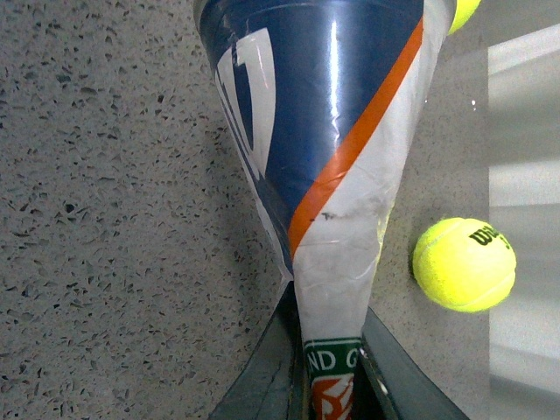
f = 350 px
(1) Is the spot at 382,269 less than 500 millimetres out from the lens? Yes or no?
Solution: Yes.
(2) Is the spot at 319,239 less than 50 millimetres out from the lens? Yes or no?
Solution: No.
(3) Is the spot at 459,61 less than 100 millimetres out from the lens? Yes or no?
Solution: No.
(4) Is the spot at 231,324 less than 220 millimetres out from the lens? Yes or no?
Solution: Yes.
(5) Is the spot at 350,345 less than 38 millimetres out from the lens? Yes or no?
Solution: No.
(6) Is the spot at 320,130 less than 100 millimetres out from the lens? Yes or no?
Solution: Yes.
